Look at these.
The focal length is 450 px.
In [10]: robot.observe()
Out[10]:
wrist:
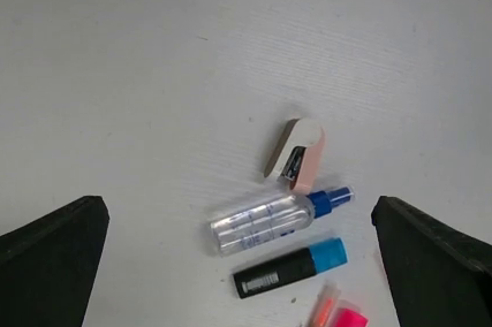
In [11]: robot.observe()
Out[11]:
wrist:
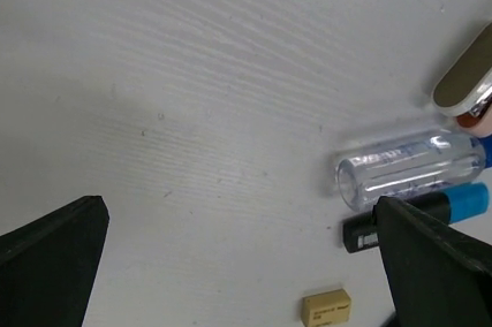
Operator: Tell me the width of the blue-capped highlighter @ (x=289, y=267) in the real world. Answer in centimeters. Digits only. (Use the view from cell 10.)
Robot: 2.8
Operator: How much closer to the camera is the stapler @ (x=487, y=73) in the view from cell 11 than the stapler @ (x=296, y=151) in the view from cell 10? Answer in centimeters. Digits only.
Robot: 15.1
